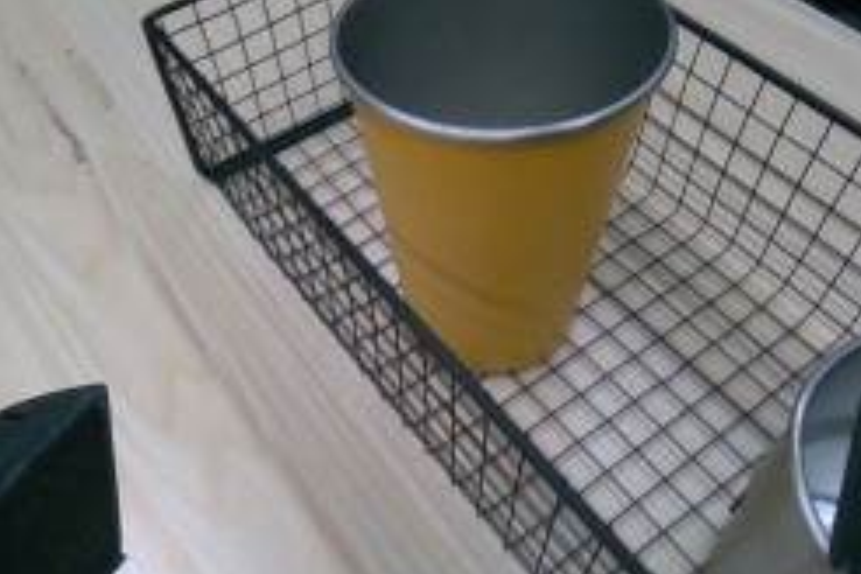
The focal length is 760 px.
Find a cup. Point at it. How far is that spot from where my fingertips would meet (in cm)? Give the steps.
Where the fingertips would meet: at (458, 401), depth ≈ 11.2 cm
Cup: at (505, 40), depth ≈ 23.0 cm
Ahead = object depth − fingertip depth = 23.0 − 11.2 = 11.8 cm
Right of the fingertips ≈ 2.4 cm
Down from the fingertips ≈ -10.3 cm
Total distance = √(ahead² + right² + down²) = √(11.8² + 2.4² + (-10.3)²) = 15.8 cm
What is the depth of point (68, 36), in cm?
39.1
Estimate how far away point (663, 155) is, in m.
0.294
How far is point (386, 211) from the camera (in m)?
0.218
